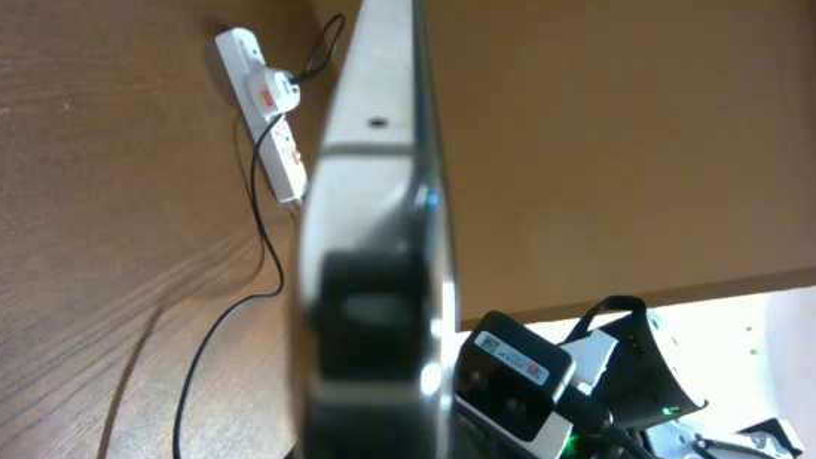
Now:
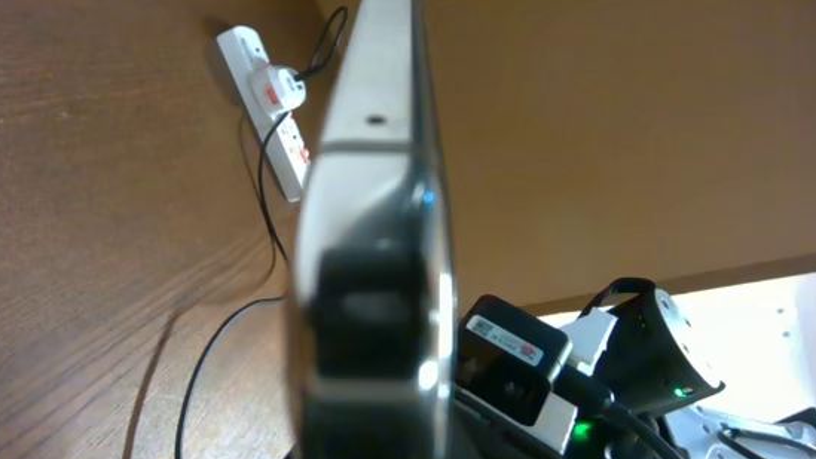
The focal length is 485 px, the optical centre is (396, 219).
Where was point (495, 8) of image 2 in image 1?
[487, 23]
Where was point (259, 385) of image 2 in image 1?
[245, 379]
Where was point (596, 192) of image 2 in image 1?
[578, 205]
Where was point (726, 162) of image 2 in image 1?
[701, 182]
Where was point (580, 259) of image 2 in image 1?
[560, 270]
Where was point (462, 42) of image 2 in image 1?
[454, 54]
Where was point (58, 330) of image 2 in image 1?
[54, 316]
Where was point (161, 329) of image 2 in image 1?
[149, 320]
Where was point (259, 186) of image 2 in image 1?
[251, 185]
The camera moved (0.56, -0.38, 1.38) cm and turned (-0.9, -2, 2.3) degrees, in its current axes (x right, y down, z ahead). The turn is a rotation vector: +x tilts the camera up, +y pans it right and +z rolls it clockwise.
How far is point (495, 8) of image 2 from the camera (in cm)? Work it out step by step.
In image 1: (487, 23)
Lens distortion: small
Without the rotation = (487, 23) rotated by (0.9, 2, -2.3) degrees = (497, 9)
Shift in x = 497 - 495 = 2 px, too small to triangulate
Depth by eye ≈ 77.5 cm
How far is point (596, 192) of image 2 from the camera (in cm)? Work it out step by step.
In image 1: (578, 205)
Lens distortion: small
Without the rotation = (578, 205) rotated by (0.9, 2, -2.3) degrees = (597, 189)
Shift in y = 189 - 192 = -3 px, too small to triangulate
Depth by eye ≈ 77.6 cm
